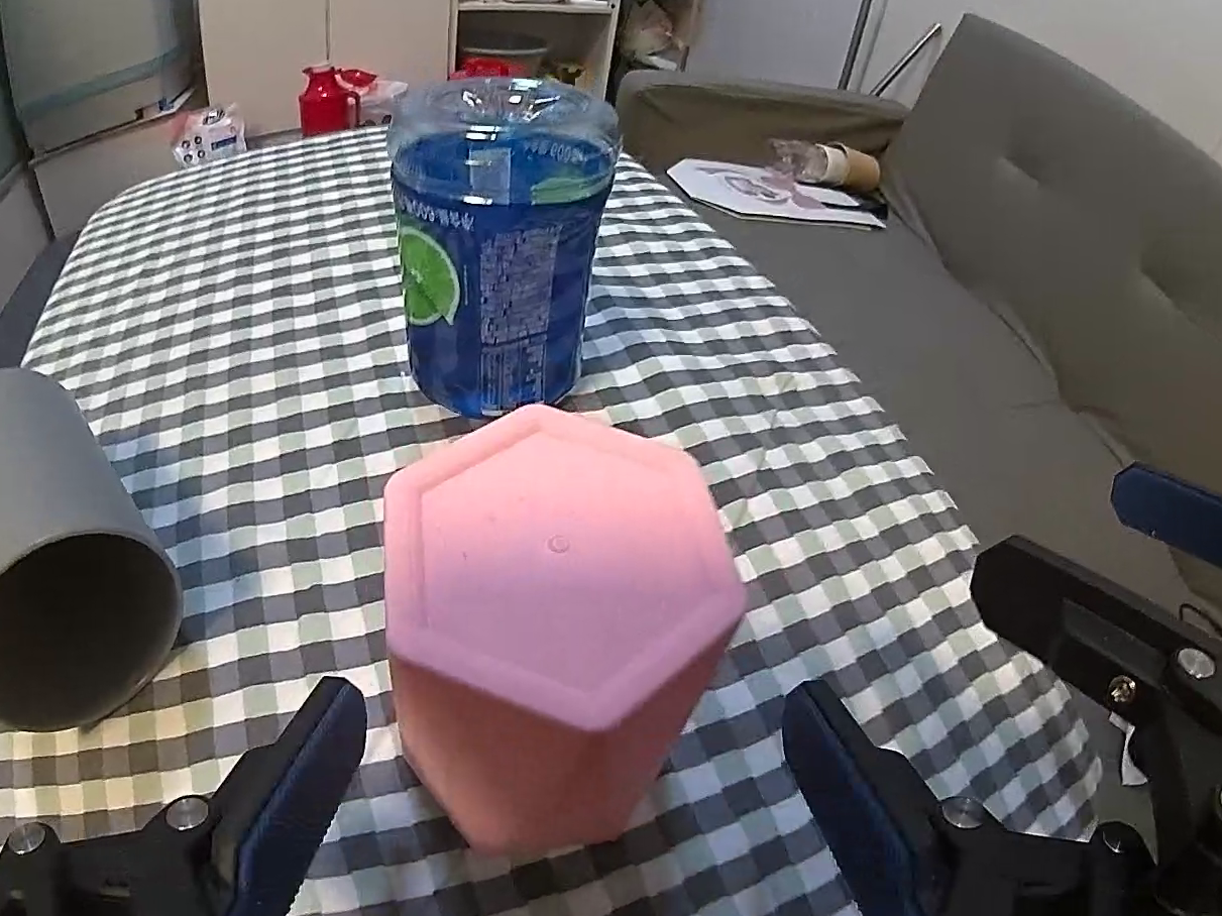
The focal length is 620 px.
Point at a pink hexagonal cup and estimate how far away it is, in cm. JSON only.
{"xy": [556, 617], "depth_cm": 7.6}
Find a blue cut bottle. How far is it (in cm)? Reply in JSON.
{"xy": [501, 255], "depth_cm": 16.7}
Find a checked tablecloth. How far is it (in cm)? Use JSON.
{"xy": [242, 334], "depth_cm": 24.2}
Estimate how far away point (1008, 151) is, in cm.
66.9
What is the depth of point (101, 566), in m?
0.156
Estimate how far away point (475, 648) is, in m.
0.073
